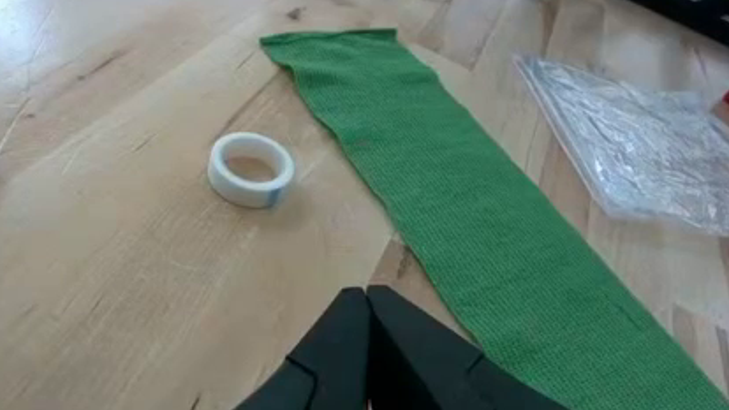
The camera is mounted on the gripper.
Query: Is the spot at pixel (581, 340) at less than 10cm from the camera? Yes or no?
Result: no
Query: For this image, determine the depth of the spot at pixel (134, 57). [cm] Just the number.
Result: 27.1
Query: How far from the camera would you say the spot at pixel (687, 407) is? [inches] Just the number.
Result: 9.2
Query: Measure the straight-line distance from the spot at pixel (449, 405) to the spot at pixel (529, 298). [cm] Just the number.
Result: 19.3
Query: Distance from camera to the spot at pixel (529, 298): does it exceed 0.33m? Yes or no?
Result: no
